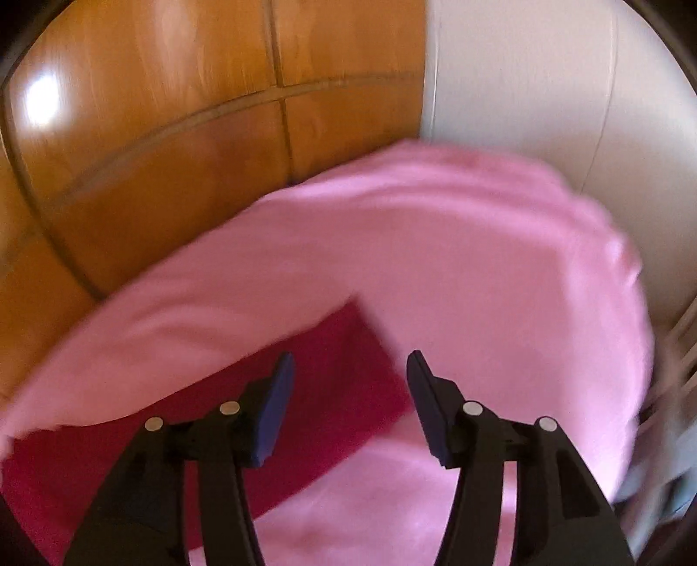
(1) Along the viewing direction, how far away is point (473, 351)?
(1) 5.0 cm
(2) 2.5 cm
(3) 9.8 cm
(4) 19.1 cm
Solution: (4)
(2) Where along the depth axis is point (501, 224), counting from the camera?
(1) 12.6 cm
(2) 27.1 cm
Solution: (2)
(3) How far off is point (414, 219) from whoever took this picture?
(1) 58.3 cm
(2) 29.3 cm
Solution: (2)
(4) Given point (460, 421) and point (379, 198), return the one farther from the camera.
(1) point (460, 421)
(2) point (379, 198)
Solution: (2)
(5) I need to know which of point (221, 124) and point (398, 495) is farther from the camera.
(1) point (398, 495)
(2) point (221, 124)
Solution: (2)
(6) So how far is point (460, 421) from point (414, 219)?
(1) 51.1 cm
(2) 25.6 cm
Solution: (2)
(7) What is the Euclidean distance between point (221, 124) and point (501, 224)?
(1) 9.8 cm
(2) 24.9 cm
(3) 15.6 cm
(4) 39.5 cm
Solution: (4)
